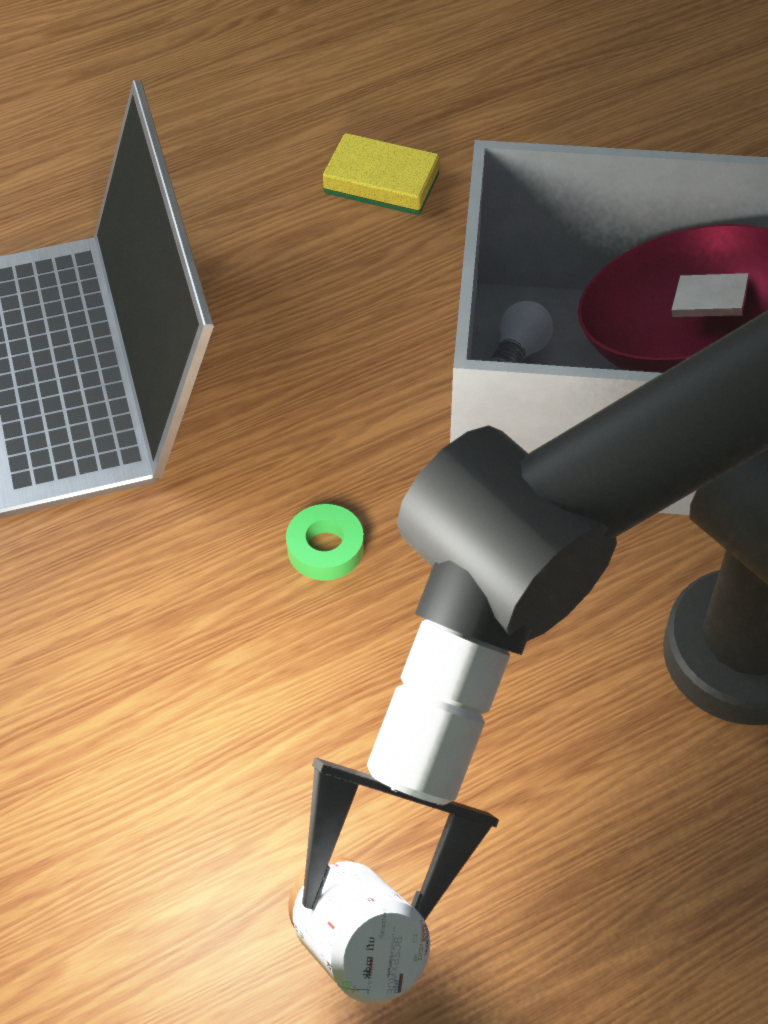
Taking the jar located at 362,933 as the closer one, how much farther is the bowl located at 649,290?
About 1.4 ft.
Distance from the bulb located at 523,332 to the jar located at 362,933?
About 2.0 ft.
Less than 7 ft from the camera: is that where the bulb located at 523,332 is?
Yes.
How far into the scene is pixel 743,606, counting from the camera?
About 3.7 ft.
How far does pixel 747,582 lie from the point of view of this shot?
About 3.6 ft.
